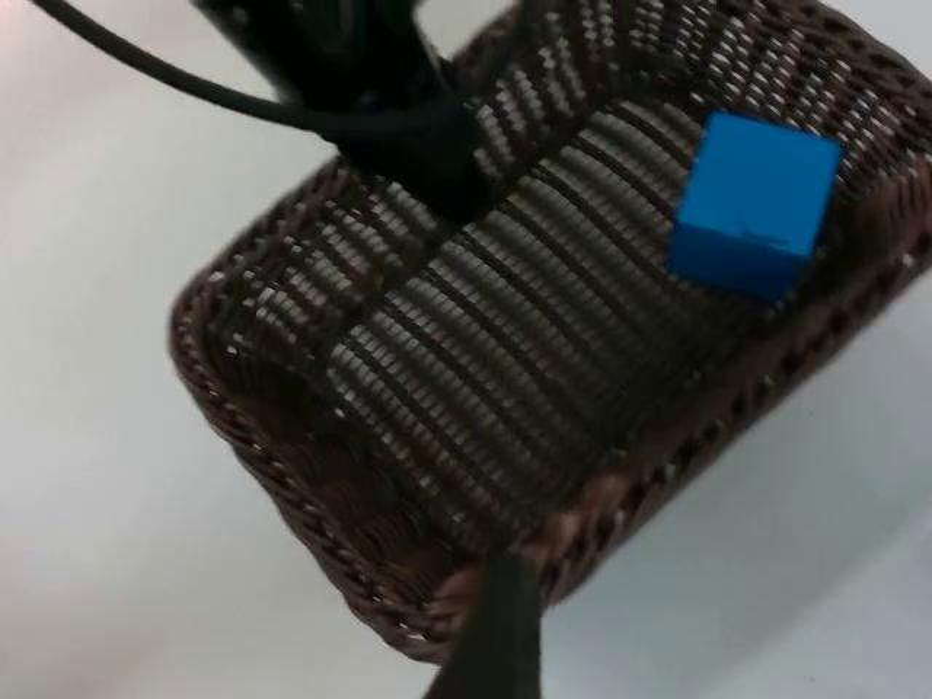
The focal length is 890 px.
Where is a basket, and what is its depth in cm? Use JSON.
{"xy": [444, 396], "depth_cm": 44.6}
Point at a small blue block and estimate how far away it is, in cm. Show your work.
Location: (762, 178)
Endpoints: (730, 289), (776, 125)
Span in the image = √((776 - 730)² + (289 - 125)²) = 170 px
Actual span ≈ 8.0 cm
Depth = focal length × actual span / span in the image = 890 × 8.0 / 170 = 41.9 cm
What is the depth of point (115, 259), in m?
0.508
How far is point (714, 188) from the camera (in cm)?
39.6
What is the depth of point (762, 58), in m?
0.442
